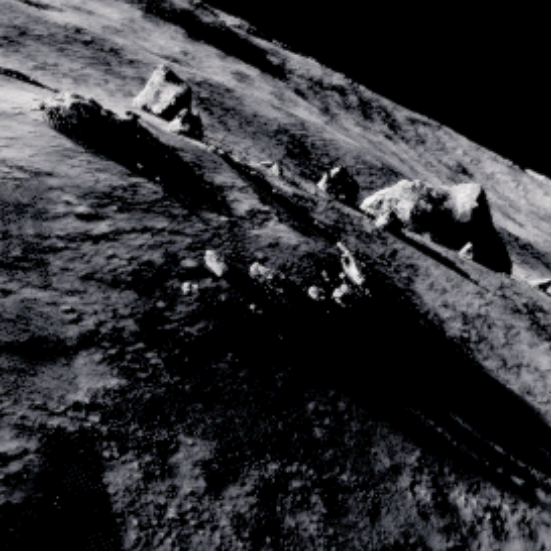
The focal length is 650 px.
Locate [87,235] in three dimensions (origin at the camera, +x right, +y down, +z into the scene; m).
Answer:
(-4.88, -1.03, 16.20)

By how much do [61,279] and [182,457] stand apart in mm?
5292

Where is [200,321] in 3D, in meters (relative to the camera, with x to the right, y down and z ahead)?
(-1.92, 1.16, 15.97)

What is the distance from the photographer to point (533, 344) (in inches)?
1416

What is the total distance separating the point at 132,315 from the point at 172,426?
3.52 meters

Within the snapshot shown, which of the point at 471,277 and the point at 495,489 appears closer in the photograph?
the point at 495,489

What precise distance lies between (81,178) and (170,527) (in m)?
12.2

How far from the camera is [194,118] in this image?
4978 cm

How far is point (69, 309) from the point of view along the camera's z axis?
43.4 feet

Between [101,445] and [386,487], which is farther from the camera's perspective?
[386,487]

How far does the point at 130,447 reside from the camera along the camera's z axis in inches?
412

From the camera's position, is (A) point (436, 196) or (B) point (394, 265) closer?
(B) point (394, 265)

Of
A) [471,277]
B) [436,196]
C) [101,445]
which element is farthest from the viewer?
[436,196]

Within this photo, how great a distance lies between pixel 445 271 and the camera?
134 ft

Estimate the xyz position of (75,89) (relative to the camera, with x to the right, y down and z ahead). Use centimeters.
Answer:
(-1771, -1630, 5524)

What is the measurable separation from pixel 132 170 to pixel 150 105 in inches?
1636

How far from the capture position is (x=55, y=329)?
1224 centimetres

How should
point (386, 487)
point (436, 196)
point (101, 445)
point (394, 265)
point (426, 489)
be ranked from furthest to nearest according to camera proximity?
point (436, 196) → point (394, 265) → point (426, 489) → point (386, 487) → point (101, 445)

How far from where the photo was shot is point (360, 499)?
13742 millimetres

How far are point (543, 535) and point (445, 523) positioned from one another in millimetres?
3807

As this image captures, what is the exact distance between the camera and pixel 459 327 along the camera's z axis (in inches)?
1221

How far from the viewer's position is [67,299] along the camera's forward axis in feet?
44.4

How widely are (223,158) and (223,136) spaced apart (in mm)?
42910
